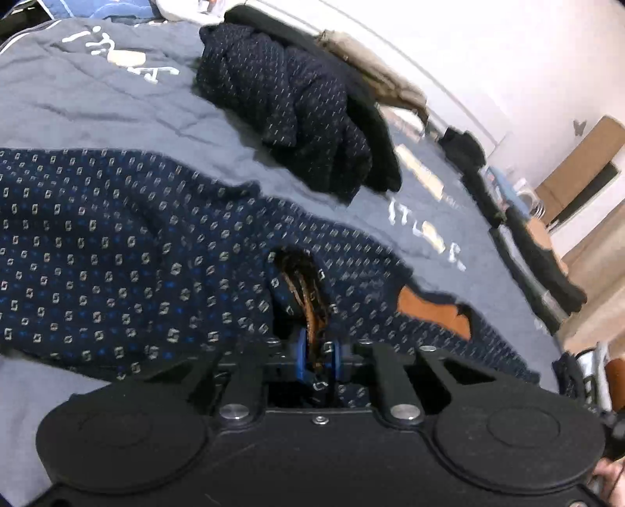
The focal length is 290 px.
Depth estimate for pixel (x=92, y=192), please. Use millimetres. 120
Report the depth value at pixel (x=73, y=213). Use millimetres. 105
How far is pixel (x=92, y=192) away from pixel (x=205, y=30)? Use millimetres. 337
